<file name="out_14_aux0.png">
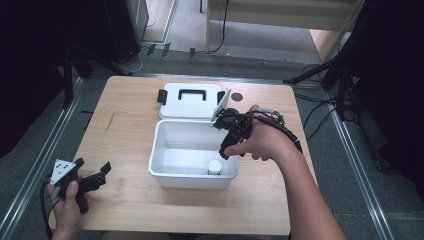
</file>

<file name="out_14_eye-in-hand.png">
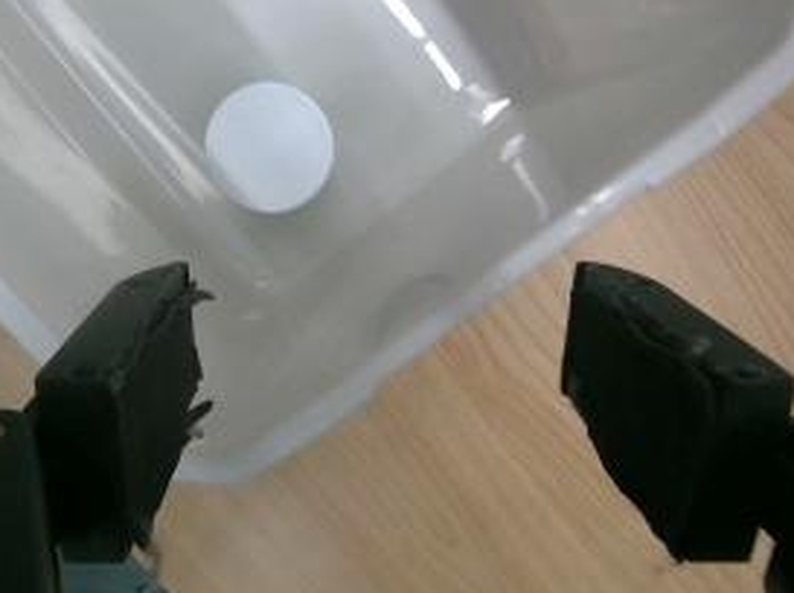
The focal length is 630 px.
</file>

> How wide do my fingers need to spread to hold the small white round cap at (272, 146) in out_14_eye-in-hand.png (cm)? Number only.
4.0
